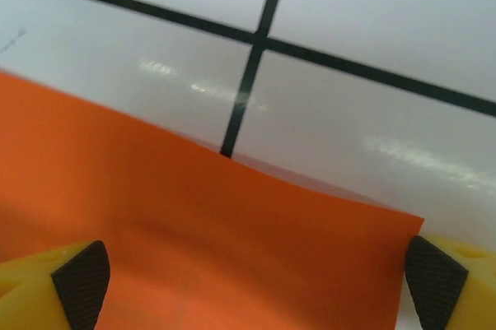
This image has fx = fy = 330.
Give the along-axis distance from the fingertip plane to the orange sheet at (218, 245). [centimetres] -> about 1 centimetre
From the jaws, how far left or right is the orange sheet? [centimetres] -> left 1 centimetre
